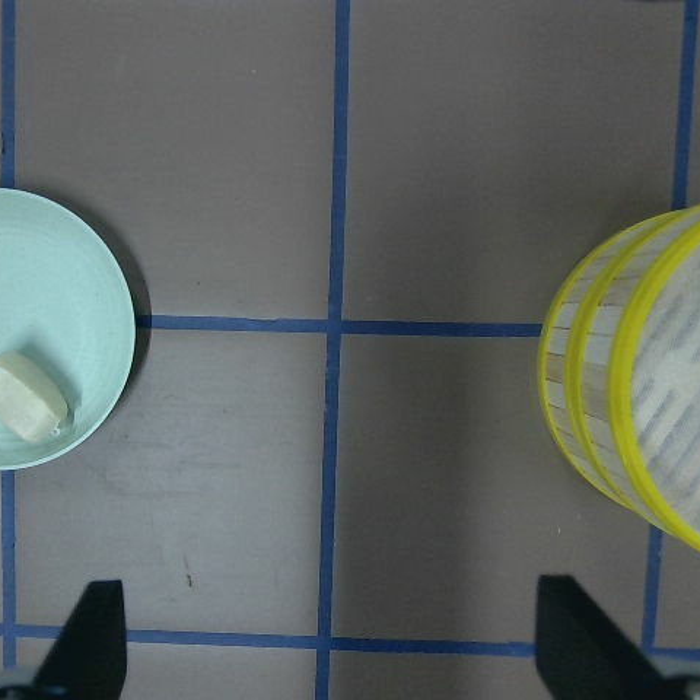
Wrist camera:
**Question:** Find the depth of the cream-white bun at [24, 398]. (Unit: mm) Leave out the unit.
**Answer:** 459

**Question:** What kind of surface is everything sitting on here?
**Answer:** It is a plain grey-brown surface marked with a grid of blue lines.

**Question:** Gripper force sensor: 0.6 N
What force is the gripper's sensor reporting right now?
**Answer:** The gripper force sensor reports 0.6 N.

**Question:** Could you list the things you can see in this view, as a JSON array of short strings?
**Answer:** ["pale mint-green round dish", "cream-white rounded piece in the dish", "round whitish container with yellow bands", "two dark gripper fingers", "grey-brown surface with blue grid lines"]

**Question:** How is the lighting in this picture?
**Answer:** Dim and soft, with gentle shadows

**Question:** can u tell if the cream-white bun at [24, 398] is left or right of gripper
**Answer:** left

